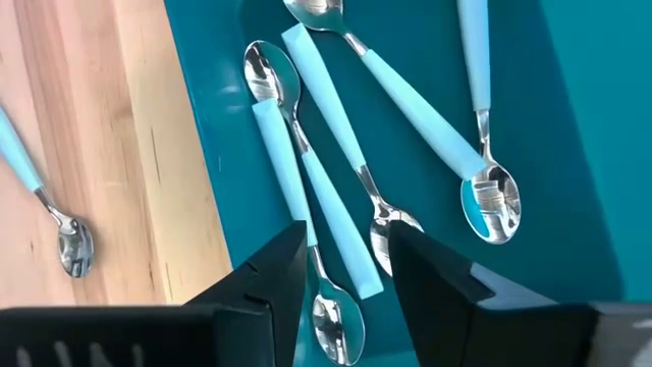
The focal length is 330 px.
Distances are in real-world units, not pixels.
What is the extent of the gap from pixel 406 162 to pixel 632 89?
11.5cm

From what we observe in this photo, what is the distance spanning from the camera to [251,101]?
19.2 centimetres

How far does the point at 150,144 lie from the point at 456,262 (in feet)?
0.67

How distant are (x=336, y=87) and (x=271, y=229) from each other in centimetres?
8.9

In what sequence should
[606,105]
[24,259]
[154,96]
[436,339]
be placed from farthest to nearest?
[24,259] → [154,96] → [606,105] → [436,339]

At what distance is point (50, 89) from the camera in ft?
0.75

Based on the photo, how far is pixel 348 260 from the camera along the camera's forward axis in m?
0.18

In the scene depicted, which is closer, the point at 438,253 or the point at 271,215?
the point at 438,253

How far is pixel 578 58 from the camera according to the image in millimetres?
169

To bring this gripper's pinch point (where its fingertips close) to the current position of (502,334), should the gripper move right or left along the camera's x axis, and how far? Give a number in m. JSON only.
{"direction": "right", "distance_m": 0.018}

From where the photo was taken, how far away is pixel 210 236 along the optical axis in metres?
0.21

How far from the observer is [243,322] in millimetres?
43

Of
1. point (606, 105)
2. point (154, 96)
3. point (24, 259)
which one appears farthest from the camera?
point (24, 259)

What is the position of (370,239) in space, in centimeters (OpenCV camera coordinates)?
(2.6, 3.1, 18.8)

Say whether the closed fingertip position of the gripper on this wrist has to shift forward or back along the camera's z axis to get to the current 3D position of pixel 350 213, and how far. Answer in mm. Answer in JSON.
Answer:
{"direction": "forward", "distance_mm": 81}

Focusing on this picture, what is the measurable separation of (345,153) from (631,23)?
155 mm

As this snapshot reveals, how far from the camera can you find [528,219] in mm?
175

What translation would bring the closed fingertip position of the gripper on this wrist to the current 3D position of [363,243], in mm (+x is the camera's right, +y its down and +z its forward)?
(11, 14, 77)

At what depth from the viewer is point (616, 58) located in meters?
0.17

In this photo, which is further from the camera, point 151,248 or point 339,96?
point 151,248

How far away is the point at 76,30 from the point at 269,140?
0.531 ft

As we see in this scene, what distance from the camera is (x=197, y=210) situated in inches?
8.29

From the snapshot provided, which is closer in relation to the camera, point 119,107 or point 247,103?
point 247,103

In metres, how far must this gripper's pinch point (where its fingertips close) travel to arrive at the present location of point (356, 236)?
0.08

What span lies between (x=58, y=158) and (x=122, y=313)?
10.03 inches

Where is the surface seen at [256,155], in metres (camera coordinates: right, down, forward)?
(-0.038, -0.016, 0.185)

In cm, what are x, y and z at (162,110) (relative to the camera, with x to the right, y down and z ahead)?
(-10.5, -4.7, 21.3)
